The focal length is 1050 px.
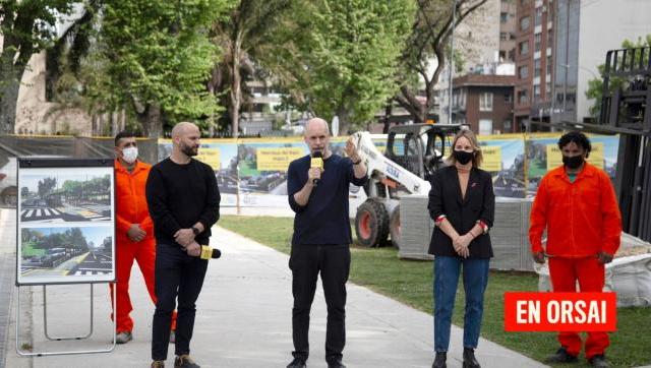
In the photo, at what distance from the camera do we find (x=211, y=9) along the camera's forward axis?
45750 mm

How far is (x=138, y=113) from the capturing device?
49.0 metres

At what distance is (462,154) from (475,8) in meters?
51.7

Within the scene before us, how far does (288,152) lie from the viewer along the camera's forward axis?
3212 centimetres

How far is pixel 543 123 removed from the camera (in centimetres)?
1263

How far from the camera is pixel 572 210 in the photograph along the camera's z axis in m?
8.02

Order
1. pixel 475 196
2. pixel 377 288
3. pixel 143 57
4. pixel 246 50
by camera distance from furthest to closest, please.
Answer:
1. pixel 246 50
2. pixel 143 57
3. pixel 377 288
4. pixel 475 196

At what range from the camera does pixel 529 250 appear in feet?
48.2

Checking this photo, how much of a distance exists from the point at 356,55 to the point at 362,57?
409 millimetres

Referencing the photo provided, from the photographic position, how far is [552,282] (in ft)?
26.7

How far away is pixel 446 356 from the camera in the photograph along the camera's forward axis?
7.85m

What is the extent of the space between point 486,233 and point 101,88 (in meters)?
42.1

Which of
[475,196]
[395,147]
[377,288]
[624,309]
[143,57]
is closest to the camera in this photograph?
[475,196]

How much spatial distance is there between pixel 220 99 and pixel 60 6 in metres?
24.2

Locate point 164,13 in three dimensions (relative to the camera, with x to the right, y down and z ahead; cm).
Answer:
(-692, -731, 4494)

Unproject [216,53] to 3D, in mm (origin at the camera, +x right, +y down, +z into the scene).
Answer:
(-5434, -6496, 52031)

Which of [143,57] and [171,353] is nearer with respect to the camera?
[171,353]

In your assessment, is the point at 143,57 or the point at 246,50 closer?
the point at 143,57

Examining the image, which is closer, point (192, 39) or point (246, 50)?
point (192, 39)

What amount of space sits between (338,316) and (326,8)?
49.6 metres

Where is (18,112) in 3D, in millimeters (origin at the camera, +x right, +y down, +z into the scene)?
(-22756, -5321, 77688)

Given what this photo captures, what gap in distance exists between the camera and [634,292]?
11289 millimetres

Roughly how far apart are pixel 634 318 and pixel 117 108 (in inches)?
1576
